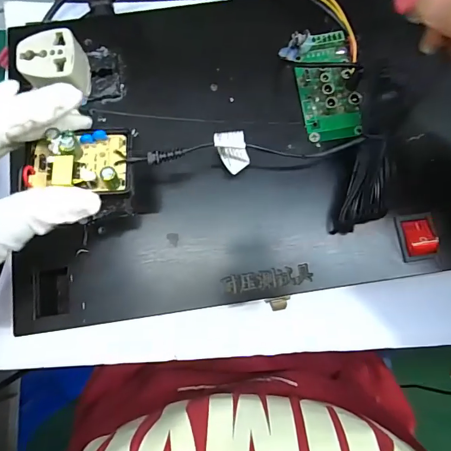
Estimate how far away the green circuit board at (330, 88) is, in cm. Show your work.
Opposite edges: (317, 34), (339, 140)
Real size ≈ 7.8 cm
Size in pixels = √((339 − 317)² + (140 − 34)²) = 108 px
Focal length ≈ 380 px
Distance from the camera = focal length × real size / size in pixels = 380 × 7.8 / 108 = 27.4 cm
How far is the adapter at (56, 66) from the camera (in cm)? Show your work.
Opposite edges: (15, 63), (89, 64)
Real size ≈ 5.2 cm
Size in pixels = √((89 − 15)² + (64 − 63)²) = 74 px
Distance from the camera = focal length × real size / size in pixels = 380 × 5.2 / 74 = 26.7 cm
